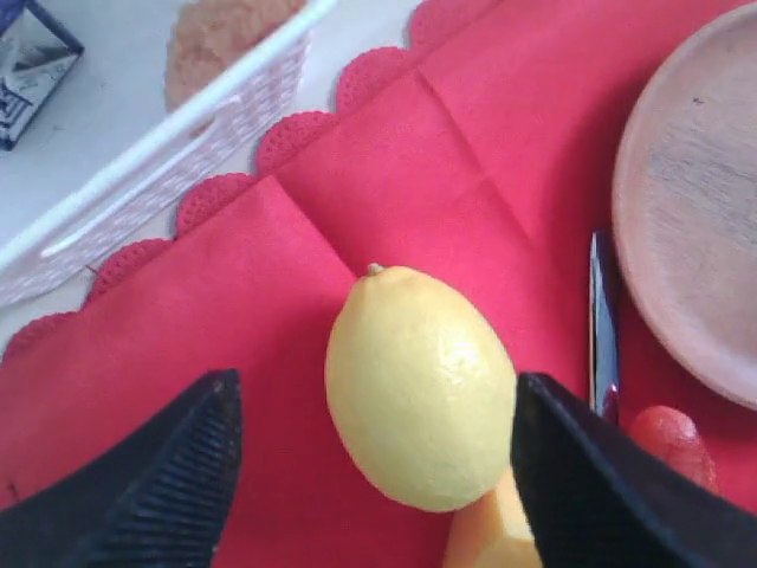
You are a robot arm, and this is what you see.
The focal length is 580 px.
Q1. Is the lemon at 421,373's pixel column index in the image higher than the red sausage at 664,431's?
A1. no

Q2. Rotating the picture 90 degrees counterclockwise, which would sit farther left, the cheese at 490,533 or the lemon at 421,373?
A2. the lemon

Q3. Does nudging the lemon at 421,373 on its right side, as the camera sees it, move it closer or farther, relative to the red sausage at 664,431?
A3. farther

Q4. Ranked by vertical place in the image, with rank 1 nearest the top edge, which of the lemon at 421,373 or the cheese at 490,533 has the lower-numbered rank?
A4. the lemon

